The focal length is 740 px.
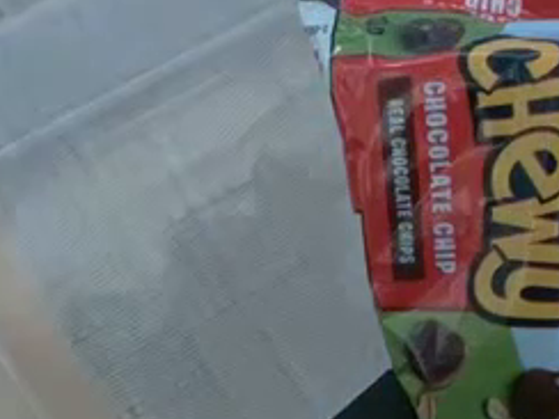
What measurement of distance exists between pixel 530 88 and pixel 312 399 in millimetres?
132

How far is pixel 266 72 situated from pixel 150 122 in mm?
32

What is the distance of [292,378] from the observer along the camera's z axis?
0.19 metres

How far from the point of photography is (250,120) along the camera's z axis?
0.20m

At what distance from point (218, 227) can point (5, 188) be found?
5.1 centimetres

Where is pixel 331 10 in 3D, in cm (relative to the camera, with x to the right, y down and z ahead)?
(0.6, -2.2, 8.3)

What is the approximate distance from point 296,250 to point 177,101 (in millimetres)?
48

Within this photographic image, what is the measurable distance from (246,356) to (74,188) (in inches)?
2.32

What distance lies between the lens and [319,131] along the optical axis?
0.646ft

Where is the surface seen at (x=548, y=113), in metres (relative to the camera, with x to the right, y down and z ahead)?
(0.028, -0.010, 0.075)

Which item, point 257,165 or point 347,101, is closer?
point 347,101

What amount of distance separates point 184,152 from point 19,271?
0.05 meters

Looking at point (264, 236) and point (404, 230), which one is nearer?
point (404, 230)

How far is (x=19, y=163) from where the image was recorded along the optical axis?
0.626 feet

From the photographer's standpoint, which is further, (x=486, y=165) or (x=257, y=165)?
(x=257, y=165)

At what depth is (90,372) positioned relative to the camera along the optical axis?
189 mm

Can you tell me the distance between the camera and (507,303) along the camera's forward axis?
0.08 meters

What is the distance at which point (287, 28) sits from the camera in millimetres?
197

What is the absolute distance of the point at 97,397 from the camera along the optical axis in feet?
0.62

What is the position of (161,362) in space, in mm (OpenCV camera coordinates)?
(-29, 39, 190)

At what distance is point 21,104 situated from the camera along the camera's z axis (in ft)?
0.63
